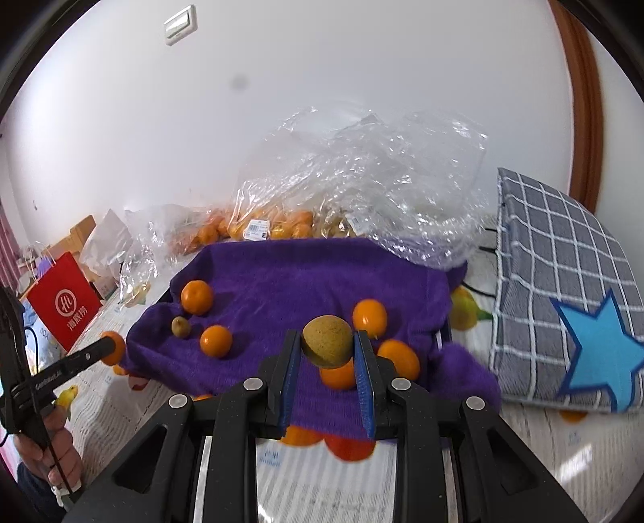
### Give me the depth of the spot at (273, 118). I need it in cm. Round it. Answer in a sentence.
Relative to the camera, the spot at (273, 118) sits at a depth of 39 centimeters.

### Identify the one closer to the camera: the spot at (334, 259) or the spot at (305, 220). Answer in a sentence.
From the camera's viewpoint, the closer of the spot at (334, 259) and the spot at (305, 220) is the spot at (334, 259).

### Which object has the greater depth, the spot at (436, 78) or the spot at (432, 328)? Answer in a sentence.
Of the two, the spot at (436, 78) and the spot at (432, 328), the farther is the spot at (436, 78).

### Where along the depth axis is the spot at (255, 85), counting from the camera? I need it in cm. Round it. Answer in a sentence.
The camera is separated from the spot at (255, 85) by 35 centimeters.

### How far does the camera sit from the spot at (442, 107)? I need it in cm. Round it. Answer in a sentence.
The distance between the camera and the spot at (442, 107) comes out to 32 centimeters.

